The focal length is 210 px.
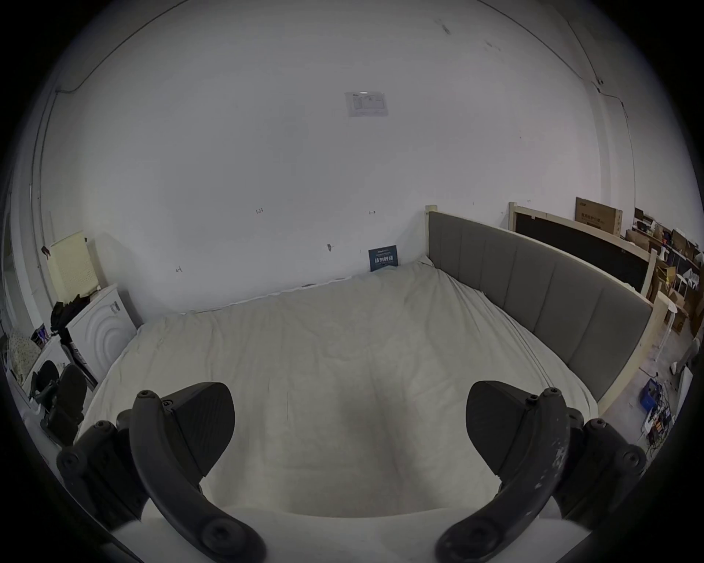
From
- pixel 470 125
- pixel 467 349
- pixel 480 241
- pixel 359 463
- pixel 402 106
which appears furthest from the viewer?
pixel 470 125

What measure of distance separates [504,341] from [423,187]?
0.97 m

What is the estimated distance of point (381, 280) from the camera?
1.08 meters

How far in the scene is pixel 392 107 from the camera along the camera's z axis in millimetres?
899

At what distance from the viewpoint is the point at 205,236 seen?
98.6 cm

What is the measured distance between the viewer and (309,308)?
3.051 feet

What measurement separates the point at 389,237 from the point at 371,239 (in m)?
0.11

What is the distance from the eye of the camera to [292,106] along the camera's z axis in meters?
0.81

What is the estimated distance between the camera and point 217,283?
1107 mm

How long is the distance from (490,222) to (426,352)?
127.4cm

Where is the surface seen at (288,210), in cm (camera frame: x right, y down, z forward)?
(-34.2, -38.2, 104.3)

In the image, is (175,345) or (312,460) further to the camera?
(175,345)

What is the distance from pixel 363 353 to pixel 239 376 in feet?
1.37

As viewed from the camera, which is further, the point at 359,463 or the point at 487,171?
the point at 487,171

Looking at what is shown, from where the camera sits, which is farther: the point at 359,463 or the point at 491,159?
the point at 491,159

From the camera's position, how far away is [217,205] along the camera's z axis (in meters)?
0.94

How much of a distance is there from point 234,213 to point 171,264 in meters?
0.56

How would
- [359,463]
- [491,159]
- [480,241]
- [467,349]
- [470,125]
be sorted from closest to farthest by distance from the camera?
[359,463] < [467,349] < [480,241] < [470,125] < [491,159]

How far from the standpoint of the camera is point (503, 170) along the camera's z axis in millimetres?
1152

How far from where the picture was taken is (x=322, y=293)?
105.2 cm

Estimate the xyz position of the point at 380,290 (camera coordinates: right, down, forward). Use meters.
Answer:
(0.133, 0.038, 0.989)

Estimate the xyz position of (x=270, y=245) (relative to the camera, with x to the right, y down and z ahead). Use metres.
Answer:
(-0.457, -0.204, 1.097)

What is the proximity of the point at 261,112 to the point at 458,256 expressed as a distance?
124.3 centimetres
